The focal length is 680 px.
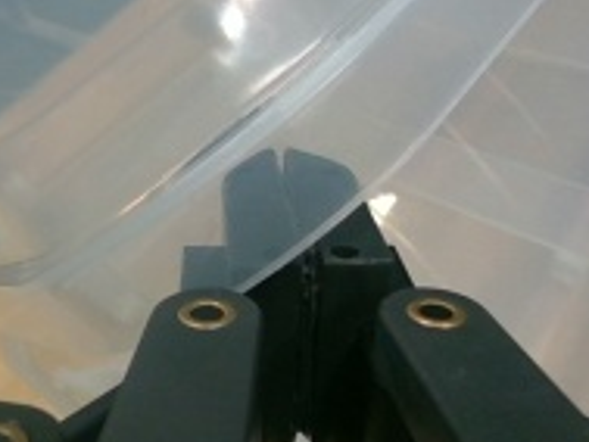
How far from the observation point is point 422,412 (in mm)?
68

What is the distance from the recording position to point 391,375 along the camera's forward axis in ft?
0.248

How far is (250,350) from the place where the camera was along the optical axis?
7.2 centimetres

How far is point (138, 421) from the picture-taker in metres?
0.061

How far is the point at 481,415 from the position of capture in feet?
0.206

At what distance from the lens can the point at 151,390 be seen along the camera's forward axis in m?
0.065

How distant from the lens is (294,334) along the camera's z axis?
92 millimetres

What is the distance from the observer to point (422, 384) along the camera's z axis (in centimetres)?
6.8

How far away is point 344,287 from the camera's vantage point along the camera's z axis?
0.089m
